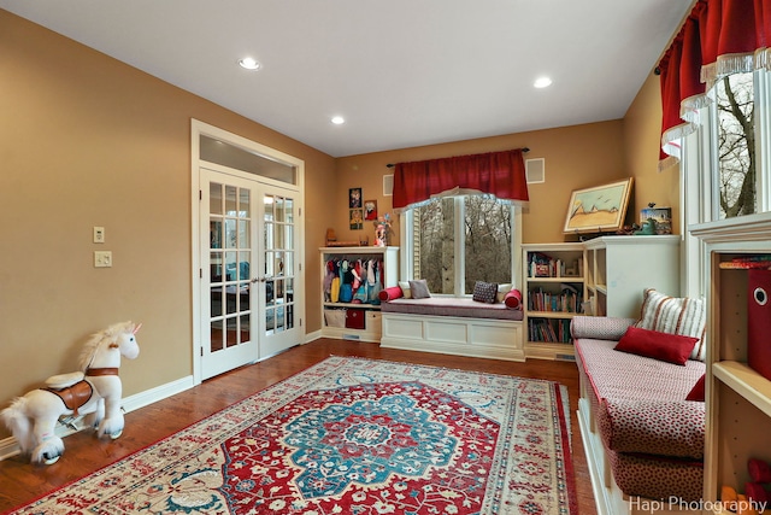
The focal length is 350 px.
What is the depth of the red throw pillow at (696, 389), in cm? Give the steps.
Edges: (703, 374), (703, 402)
True span: about 10.2 cm
Span in the image = 402 - 374 = 28 px
Depth = focal length * true span / span in the image = 350 * 10.2 / 28 = 127.5 cm
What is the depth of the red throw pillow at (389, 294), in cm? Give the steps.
Edges: (378, 297), (402, 290)
True span: about 32.2 cm
Span in the image = sqrt((402 - 378)^2 + (297 - 290)^2) = 25 px
Depth = focal length * true span / span in the image = 350 * 32.2 / 25 = 450.8 cm
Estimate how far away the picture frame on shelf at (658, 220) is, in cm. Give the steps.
Edges: (639, 221), (671, 221)
True span: about 23.8 cm
Span in the image = 671 - 639 = 32 px
Depth = focal length * true span / span in the image = 350 * 23.8 / 32 = 260.3 cm
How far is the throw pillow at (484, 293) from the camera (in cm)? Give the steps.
Edges: (473, 290), (497, 294)
True span: about 29.4 cm
Span in the image = sqrt((497 - 473)^2 + (294 - 290)^2) = 24 px
Depth = focal length * true span / span in the image = 350 * 29.4 / 24 = 428.8 cm
